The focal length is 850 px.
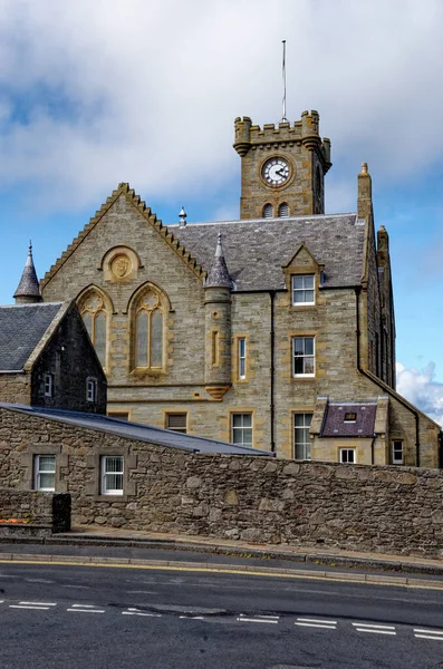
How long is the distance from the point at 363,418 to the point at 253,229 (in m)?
13.3

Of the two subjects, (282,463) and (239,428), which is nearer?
(282,463)

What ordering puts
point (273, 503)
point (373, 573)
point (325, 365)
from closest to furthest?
1. point (373, 573)
2. point (273, 503)
3. point (325, 365)

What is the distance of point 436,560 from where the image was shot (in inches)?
760

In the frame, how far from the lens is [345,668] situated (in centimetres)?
1012

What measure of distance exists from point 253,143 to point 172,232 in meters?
19.6

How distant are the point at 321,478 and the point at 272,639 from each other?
9.33m

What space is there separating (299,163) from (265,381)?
26.8m

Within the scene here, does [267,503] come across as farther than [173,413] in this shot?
No

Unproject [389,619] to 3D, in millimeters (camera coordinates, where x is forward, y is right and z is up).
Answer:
(12969, 2583, -4371)

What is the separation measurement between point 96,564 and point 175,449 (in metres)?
4.91

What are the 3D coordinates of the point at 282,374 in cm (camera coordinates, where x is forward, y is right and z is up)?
(4128, 300, -193)

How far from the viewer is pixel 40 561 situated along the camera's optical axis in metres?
18.7

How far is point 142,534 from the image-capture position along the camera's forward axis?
2166cm

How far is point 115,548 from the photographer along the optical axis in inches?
796

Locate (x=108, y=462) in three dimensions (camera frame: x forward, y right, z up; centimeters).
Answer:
(2361, -315, -357)

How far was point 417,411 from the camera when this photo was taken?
38.8m

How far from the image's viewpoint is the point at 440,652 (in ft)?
36.1

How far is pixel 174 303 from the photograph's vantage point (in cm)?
4319

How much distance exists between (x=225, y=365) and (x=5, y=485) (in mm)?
18406

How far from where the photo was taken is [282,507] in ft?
68.4

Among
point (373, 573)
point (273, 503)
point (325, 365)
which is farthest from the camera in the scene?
point (325, 365)

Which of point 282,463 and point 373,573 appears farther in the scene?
point 282,463
